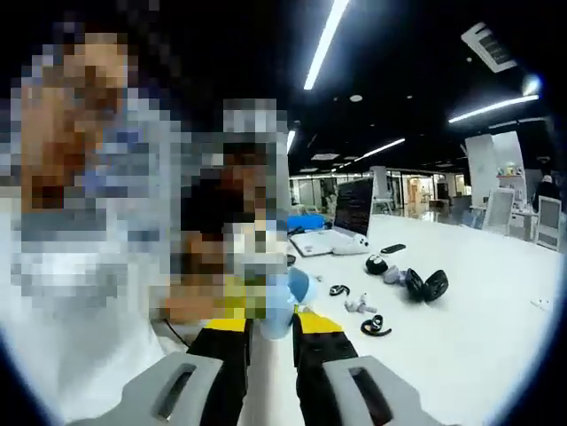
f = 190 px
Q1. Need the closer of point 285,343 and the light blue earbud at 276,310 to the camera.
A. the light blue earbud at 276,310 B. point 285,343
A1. A.

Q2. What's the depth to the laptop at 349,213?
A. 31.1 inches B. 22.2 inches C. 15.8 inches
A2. A.

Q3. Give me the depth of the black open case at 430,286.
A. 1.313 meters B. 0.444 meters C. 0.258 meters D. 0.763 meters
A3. C.

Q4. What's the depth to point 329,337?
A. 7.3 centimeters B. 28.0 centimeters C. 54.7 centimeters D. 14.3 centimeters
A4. A.

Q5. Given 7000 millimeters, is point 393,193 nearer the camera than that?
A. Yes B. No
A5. A.

